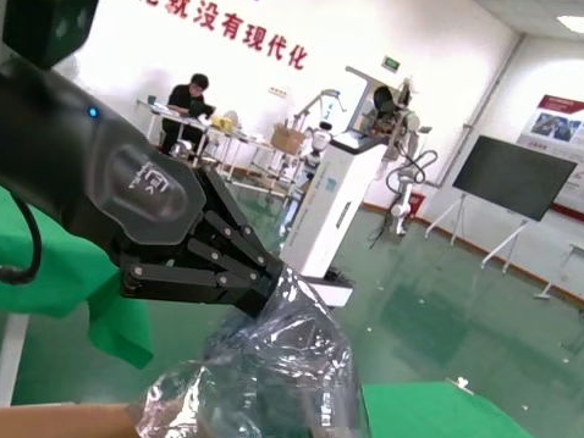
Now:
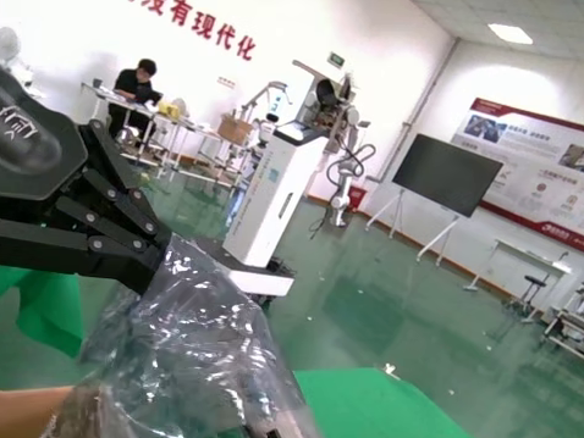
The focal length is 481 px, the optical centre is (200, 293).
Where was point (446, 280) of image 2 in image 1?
[514, 287]
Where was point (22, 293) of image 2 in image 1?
[91, 306]
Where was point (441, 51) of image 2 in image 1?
[505, 49]
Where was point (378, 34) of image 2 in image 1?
[435, 35]
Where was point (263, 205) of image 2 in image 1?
[320, 215]
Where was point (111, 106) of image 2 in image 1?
[165, 121]
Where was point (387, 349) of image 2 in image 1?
[451, 361]
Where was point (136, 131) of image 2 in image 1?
[189, 144]
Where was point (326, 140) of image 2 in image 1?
[385, 148]
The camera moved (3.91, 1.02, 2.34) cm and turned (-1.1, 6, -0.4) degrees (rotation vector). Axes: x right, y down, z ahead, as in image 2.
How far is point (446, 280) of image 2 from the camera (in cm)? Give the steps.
Same point in image 1: (514, 287)
Lens distortion: small
Corrected for the turn = (514, 287) rotated by (1.1, -6, 0.4) degrees = (447, 280)
Disparity in x = 447 - 446 = 1 px, too small to triangulate
Depth ~ 699.4 cm
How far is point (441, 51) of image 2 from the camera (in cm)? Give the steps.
Same point in image 1: (505, 49)
Lens distortion: small
Corrected for the turn = (505, 49) rotated by (1.1, -6, 0.4) degrees = (443, 54)
Disparity in y = 54 - 51 = 3 px, too small to triangulate
Depth ~ 814.6 cm
